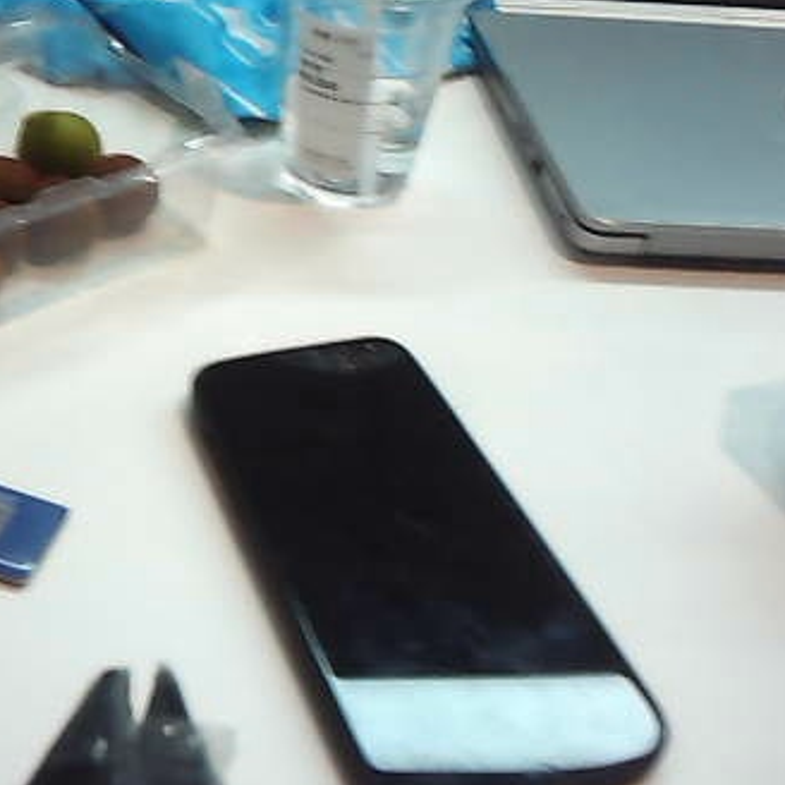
- Please find the distance between the black phone at <479, 704> and the gripper's fingertips.
Options: 28.5 centimeters | 19.8 centimeters | 13.8 centimeters | 41.1 centimeters
- 19.8 centimeters
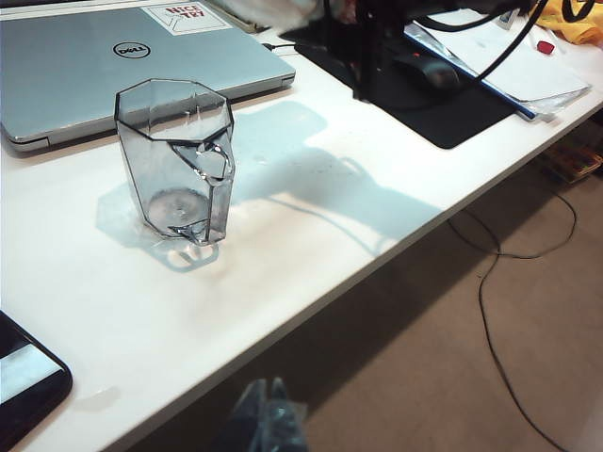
- Please find the distance between the black phone and the gripper's fingertips.
Options: 10.1 centimeters | 47.4 centimeters | 21.9 centimeters
- 21.9 centimeters
